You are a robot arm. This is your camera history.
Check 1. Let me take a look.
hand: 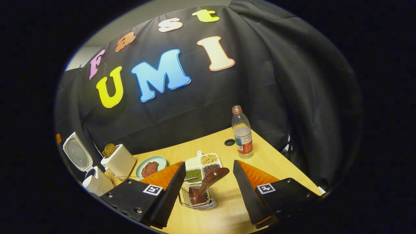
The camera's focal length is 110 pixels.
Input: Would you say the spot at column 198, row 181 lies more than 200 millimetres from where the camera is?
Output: Yes
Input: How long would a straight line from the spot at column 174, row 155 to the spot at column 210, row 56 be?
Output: Roughly 654 millimetres in a straight line.
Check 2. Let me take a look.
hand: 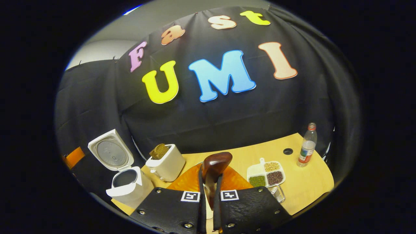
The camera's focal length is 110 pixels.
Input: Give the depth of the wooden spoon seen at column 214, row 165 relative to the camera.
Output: The depth is 90 millimetres.
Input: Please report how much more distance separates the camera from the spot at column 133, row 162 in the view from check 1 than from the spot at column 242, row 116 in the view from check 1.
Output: By about 171 millimetres.
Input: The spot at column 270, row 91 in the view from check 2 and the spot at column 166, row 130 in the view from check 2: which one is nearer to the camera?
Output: Going with the spot at column 270, row 91 in the view from check 2.
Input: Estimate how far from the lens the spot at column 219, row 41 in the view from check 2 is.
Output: Depth: 473 millimetres.
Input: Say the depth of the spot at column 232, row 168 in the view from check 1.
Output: Roughly 314 millimetres from the viewpoint.
